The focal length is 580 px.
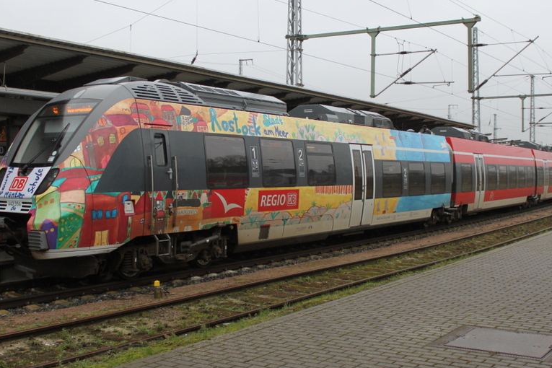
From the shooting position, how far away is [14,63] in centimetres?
1349

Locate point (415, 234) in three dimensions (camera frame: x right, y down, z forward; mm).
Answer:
(4492, 1641, 18764)

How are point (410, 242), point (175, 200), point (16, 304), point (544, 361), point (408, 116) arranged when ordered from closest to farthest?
point (544, 361) → point (16, 304) → point (175, 200) → point (410, 242) → point (408, 116)

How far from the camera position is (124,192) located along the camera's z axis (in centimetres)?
940

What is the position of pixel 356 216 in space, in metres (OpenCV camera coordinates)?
(2.10, 0.84, 15.14)

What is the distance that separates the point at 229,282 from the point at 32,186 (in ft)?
12.4

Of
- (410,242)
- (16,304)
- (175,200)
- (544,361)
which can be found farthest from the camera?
(410,242)

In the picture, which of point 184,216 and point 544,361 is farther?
point 184,216

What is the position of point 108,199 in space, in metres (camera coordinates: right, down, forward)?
(-2.65, 0.25, 9.21)

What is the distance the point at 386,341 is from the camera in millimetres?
6304

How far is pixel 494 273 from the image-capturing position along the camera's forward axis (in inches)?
422

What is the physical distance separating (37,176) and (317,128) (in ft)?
22.5

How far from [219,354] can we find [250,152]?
627cm

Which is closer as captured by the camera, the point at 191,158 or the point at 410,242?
the point at 191,158

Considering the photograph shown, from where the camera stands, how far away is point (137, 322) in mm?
7737

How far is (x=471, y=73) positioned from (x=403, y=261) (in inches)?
304

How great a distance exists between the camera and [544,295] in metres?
8.71

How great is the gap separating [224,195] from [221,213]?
348mm

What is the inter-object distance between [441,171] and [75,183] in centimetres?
1392

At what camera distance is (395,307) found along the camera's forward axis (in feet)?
26.1

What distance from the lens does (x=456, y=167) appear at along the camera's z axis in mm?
20870

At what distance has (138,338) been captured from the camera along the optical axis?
22.7 ft

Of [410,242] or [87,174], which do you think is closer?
[87,174]
